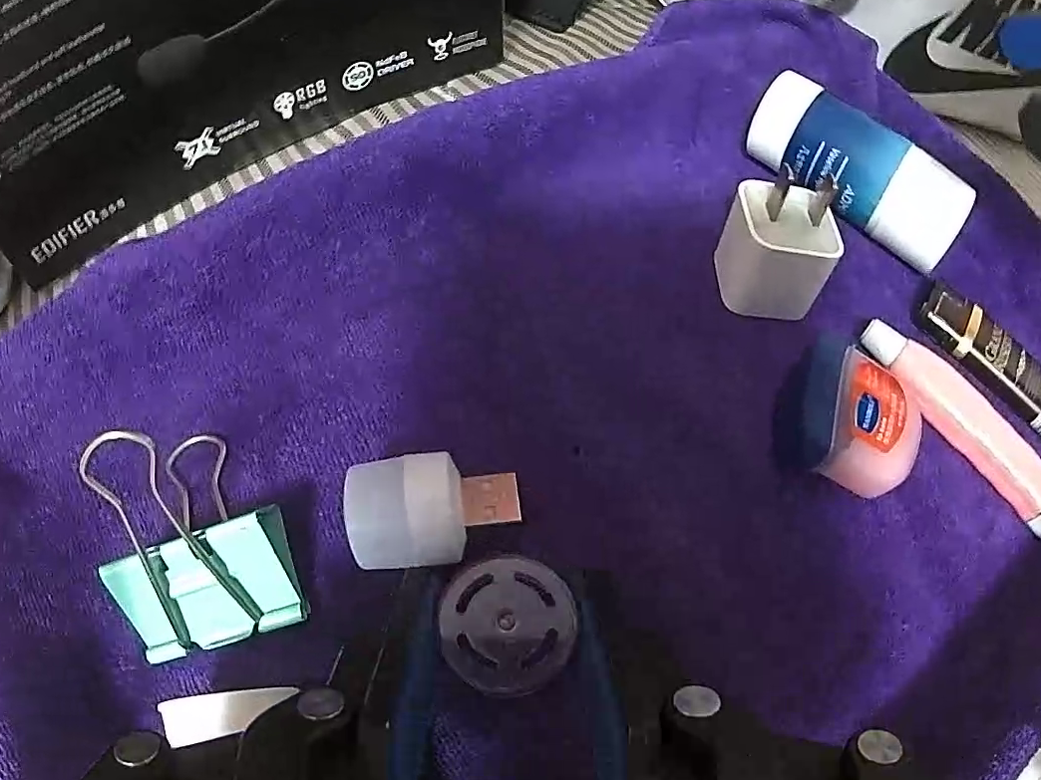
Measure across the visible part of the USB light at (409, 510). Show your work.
True size ~ 3.5 cm
Opposite edges: (344, 516), (519, 501)
Apparent size = sqrt((519 - 344)**2 + (516 - 501)**2) = 176 px
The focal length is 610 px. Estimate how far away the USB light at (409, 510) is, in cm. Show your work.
Depth = focal length * true size / apparent size = 610 * 3.5 / 176 = 12.1 cm
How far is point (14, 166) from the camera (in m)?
0.133
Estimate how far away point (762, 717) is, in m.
0.113
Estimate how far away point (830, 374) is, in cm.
12.7
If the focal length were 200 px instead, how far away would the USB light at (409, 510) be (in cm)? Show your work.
Depth = focal length * true size / apparent size = 200 * 3.5 / 176 = 4.0 cm
